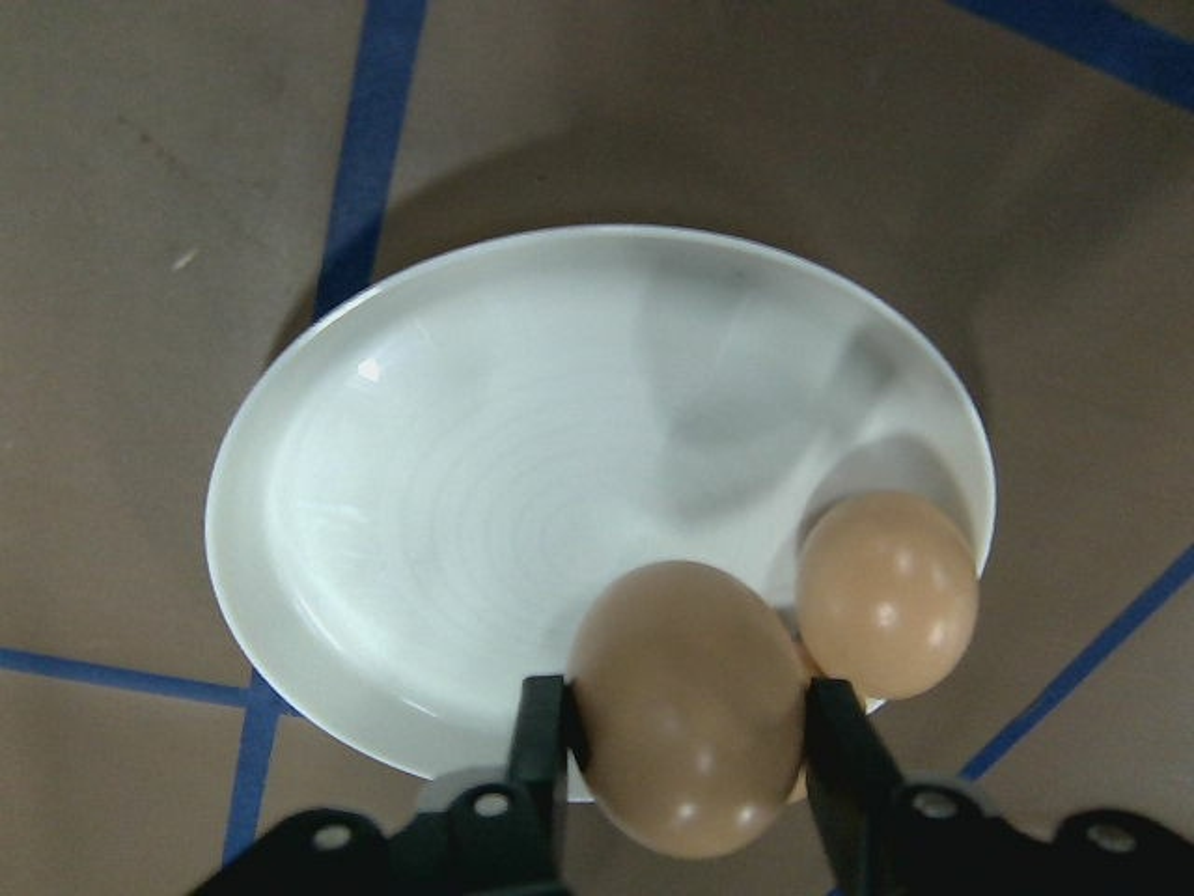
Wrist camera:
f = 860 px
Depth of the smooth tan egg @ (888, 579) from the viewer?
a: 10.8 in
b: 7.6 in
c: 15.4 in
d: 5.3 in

b

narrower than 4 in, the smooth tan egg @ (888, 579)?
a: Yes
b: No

a

